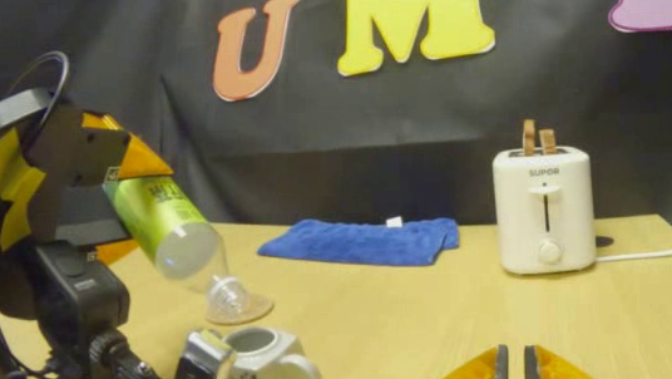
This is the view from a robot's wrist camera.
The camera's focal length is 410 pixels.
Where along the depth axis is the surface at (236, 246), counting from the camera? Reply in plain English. 90.2 cm.
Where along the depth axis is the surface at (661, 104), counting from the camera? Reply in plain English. 52.9 cm.
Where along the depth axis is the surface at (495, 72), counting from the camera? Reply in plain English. 69.9 cm.
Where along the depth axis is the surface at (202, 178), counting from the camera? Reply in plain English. 136.6 cm.
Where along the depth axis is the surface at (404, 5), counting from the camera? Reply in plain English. 81.1 cm.
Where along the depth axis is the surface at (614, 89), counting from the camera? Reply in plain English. 57.1 cm.
